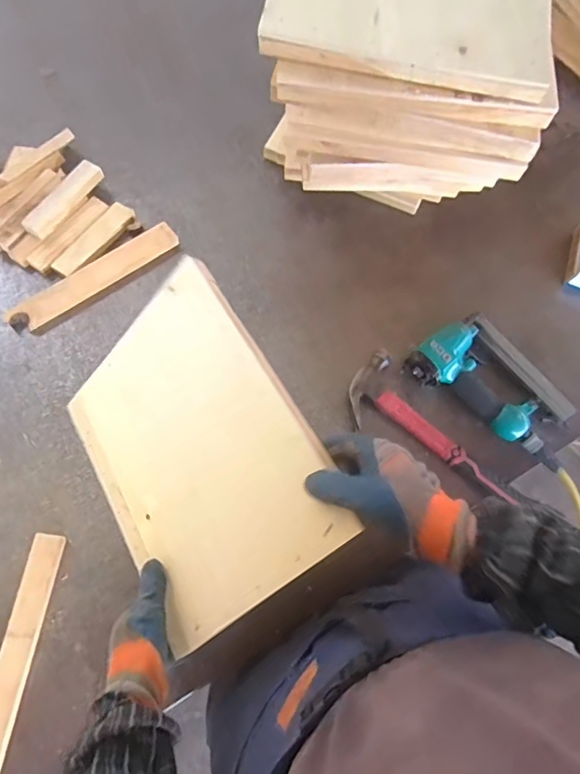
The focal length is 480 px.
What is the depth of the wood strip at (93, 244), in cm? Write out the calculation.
Endpoints: (53, 270), (132, 209)
Physical size ≈ 16.1 cm
Apparent size = √((132 − 53)² + (270 − 209)²) = 100 px
Depth = focal length × physical size ÷ apparent size = 480 × 16.1 ÷ 100 = 77.3 cm
